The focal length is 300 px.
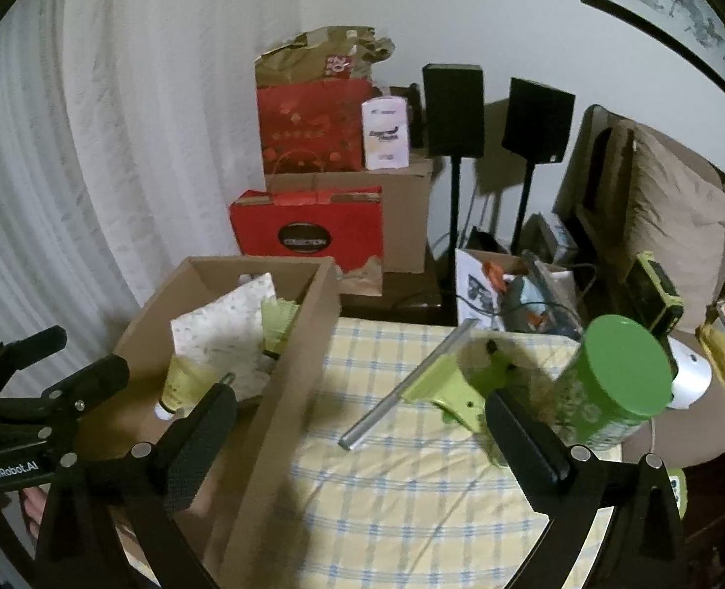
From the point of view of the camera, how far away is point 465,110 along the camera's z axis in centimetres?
55.6

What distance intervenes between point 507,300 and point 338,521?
0.59m

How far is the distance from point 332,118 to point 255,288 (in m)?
0.40

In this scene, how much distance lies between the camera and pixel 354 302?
2.306ft

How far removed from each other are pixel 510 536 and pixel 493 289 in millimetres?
591

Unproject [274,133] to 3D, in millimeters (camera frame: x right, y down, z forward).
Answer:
(-191, -353, 578)

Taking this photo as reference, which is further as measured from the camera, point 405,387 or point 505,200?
point 505,200

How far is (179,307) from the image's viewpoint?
1.233 feet

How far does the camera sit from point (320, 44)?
18.31 inches

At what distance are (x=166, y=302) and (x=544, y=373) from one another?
1.665 feet

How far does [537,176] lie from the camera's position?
86.4cm

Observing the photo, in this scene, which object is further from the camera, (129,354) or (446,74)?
(446,74)

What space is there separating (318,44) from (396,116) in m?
0.24

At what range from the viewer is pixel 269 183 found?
64.7 cm

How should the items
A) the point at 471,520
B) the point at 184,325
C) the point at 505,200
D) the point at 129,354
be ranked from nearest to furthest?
the point at 471,520
the point at 129,354
the point at 184,325
the point at 505,200

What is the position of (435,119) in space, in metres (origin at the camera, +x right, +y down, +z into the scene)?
(0.167, -0.402, 0.597)

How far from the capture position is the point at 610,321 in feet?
0.64

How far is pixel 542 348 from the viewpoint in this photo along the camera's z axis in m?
0.35

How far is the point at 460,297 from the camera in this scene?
612 millimetres

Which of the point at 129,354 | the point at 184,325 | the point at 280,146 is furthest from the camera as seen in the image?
the point at 280,146

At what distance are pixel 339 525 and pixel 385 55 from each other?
0.88 m

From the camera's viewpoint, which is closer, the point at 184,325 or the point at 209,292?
the point at 184,325

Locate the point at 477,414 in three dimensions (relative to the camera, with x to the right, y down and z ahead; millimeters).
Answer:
(123, 128, 289)
